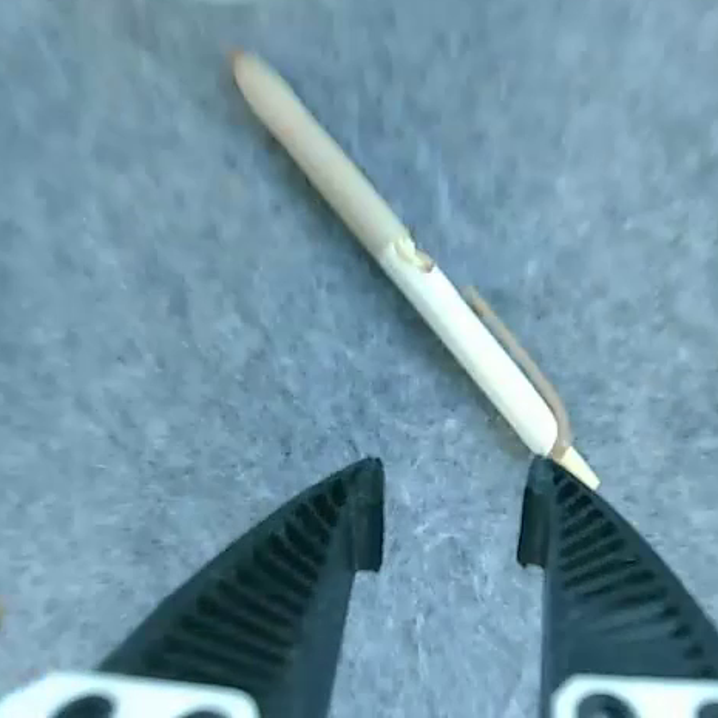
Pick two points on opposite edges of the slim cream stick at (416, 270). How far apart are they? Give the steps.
True span ≈ 1.0 cm
Edge pixels: (398, 286), (430, 259)
Span in pixels = √((430 - 398)² + (286 - 259)²) = 42 px
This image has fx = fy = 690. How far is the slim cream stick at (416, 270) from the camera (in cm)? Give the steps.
Depth = focal length × true span / span in pixels = 690 × 1.0 / 42 = 16.4 cm
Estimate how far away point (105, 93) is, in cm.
18.6
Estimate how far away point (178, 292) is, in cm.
18.0
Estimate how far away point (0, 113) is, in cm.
18.5
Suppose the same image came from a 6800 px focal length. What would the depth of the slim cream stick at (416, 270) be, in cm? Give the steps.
Depth = focal length × true span / span in pixels = 6800 × 1.0 / 42 = 161.9 cm
